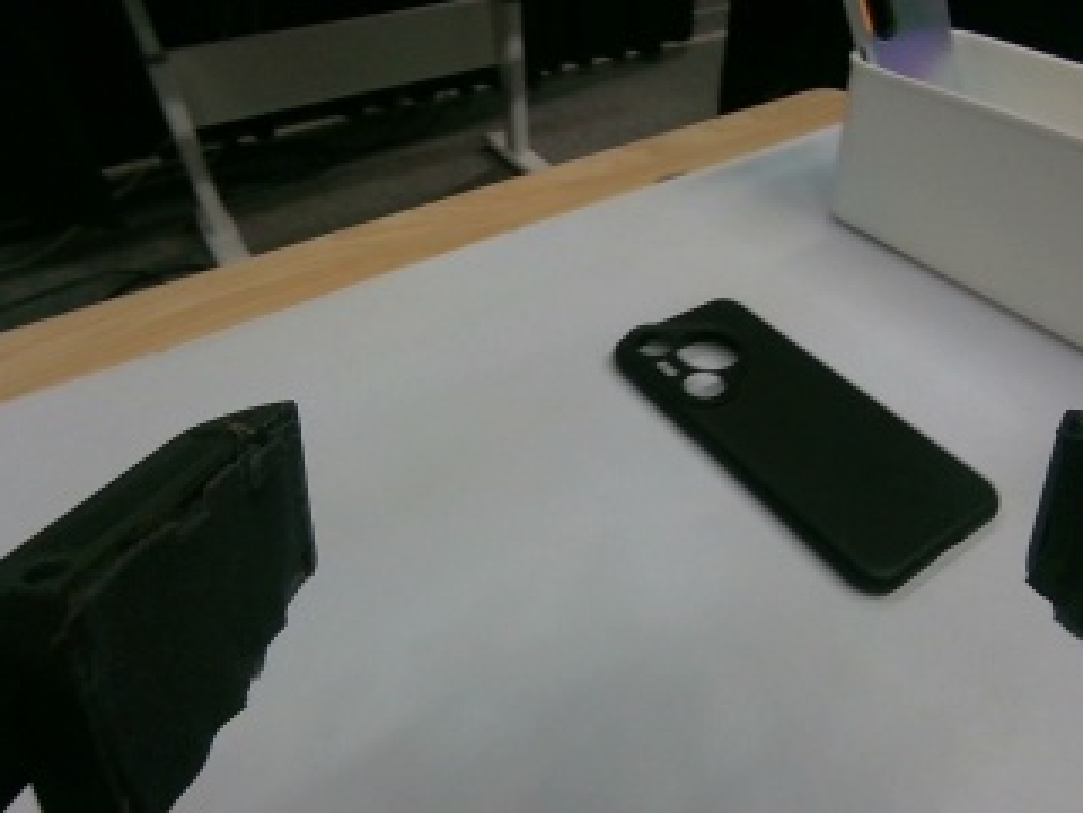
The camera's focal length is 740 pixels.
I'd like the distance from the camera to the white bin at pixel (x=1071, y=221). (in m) Approximately 0.333 m
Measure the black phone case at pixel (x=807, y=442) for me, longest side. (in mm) Approximately 155 mm
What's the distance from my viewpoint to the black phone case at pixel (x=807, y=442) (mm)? Approximately 299 mm
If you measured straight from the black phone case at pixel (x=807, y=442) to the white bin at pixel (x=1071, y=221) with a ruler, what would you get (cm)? Approximately 16.8 cm
